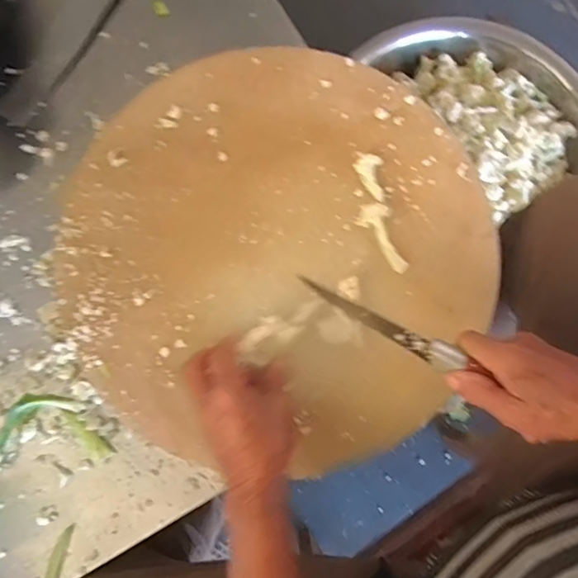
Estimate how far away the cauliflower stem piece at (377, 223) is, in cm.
47.3
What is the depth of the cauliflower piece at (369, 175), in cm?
48.1
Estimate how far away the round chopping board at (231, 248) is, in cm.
47.2
